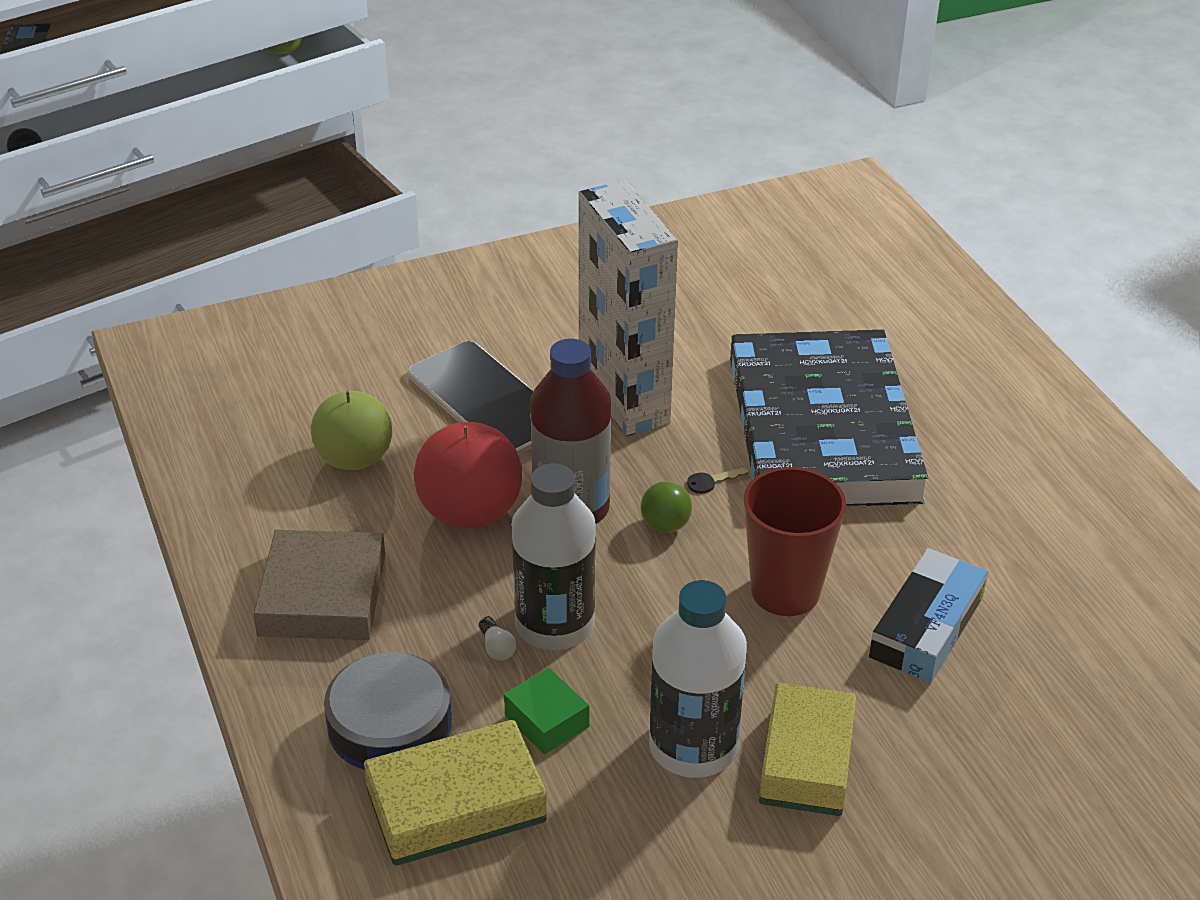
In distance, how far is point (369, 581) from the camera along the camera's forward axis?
133.6 cm

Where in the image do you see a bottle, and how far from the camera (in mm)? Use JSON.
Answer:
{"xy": [574, 423], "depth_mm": 1344}

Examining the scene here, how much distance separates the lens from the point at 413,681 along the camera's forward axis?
1.248 m

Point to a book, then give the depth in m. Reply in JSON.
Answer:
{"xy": [829, 412], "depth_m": 1.481}

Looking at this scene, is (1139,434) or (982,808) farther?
(1139,434)

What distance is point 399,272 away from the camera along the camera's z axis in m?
1.671

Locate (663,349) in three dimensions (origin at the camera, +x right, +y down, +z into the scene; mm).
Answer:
(50, -80, 1455)

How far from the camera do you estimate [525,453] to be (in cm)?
148.2

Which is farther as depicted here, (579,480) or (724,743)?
(579,480)

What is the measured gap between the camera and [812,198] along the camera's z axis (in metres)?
1.768

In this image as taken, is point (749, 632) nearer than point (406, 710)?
No

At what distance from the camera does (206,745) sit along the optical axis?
2.066 metres

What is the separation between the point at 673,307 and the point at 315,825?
1.612 ft

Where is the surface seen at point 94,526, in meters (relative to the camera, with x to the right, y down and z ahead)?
(-0.645, 0.098, 2.337)

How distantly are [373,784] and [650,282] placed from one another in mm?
449

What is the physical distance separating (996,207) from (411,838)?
2.003 m

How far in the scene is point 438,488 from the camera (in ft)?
4.491

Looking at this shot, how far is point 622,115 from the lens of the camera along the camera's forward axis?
3115 millimetres

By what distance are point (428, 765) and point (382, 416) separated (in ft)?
1.120
